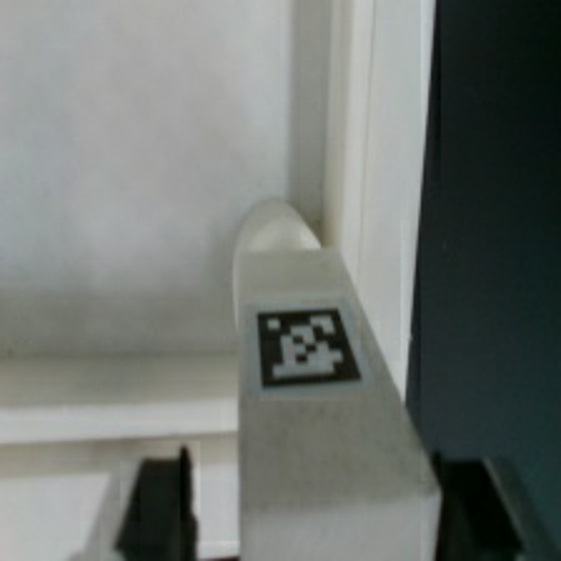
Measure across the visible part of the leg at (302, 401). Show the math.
Actual span ≈ 3.1 cm
Edges: (241, 403), (398, 400)
Apparent span = sqrt((398 - 241)^2 + (403 - 400)^2) = 157 px
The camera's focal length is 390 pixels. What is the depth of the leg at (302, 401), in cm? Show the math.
Distance = focal length * actual span / apparent span = 390 * 3.1 / 157 = 7.7 cm
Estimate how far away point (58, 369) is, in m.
0.144
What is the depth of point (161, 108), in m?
0.145
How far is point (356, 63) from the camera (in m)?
0.128
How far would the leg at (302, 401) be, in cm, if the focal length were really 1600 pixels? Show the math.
Distance = focal length * actual span / apparent span = 1600 * 3.1 / 157 = 31.6 cm
